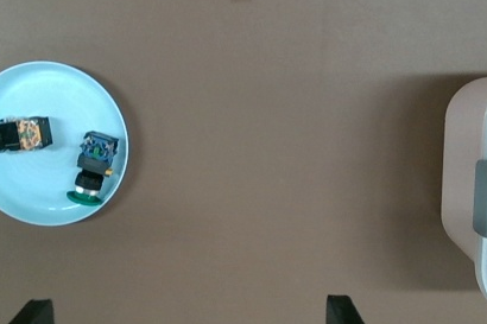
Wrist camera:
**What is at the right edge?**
A pale, rounded container, partly cut off

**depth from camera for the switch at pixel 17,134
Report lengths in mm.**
498mm.

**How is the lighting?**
The lighting is soft and a bit dim, with gentle shadows.

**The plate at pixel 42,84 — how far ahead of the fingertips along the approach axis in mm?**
About 359mm, forward only.

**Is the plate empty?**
No, it isn't.

